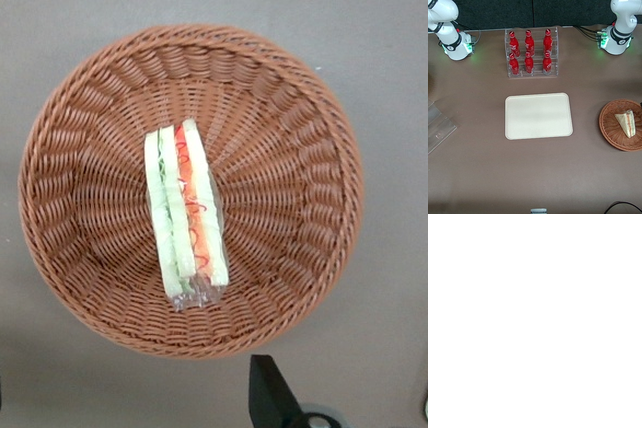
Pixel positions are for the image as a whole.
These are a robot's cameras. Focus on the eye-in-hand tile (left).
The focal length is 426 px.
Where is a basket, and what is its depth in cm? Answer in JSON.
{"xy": [80, 230], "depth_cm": 42.1}
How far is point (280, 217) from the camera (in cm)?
39.9
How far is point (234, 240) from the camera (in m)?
0.407
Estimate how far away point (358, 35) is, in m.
0.366
